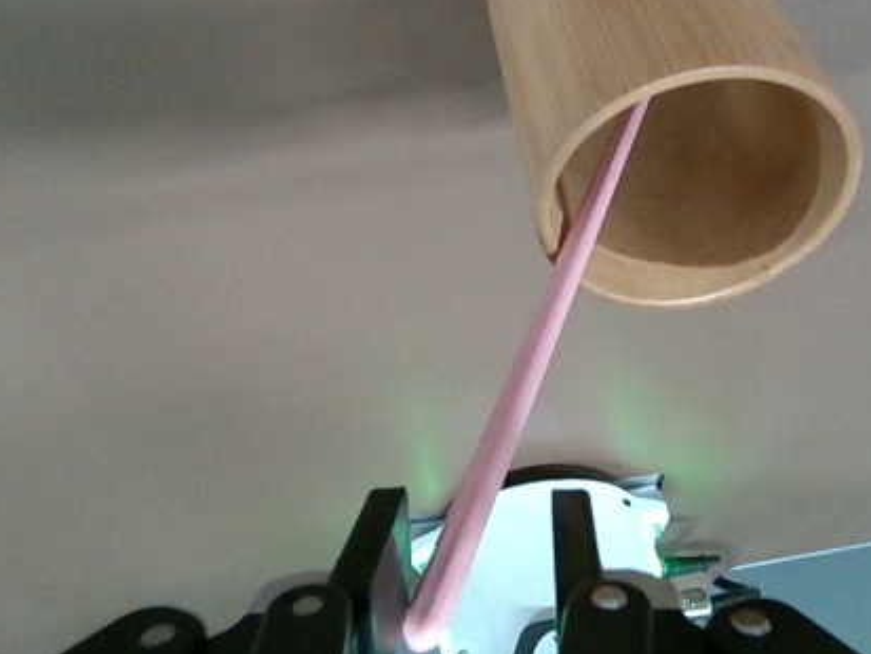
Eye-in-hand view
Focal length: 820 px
(1) A vertical line starts at the photo's centre and slides sideways. To cross the tan wooden cup before reaching a side edge, which way should it slide, right or left?
Solution: right
(2) Which way should the camera turn, right or left, for the tan wooden cup to leave the frame before whatever is at the centre of the current view does?
Solution: left
